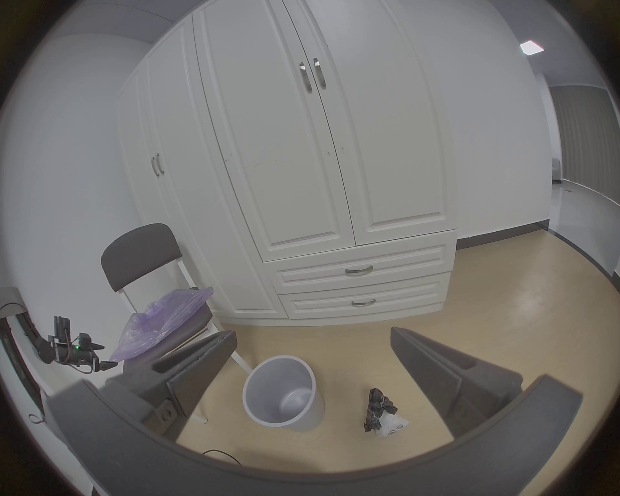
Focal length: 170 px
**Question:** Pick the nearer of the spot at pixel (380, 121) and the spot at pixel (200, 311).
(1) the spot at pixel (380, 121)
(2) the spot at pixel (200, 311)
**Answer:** 1

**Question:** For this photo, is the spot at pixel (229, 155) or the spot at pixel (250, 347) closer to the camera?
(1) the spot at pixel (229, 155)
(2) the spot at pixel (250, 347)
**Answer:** 1

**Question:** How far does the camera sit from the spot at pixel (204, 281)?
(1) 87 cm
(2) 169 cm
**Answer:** 1

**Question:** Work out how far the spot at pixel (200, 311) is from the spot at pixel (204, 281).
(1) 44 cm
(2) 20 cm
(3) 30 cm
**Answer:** 1

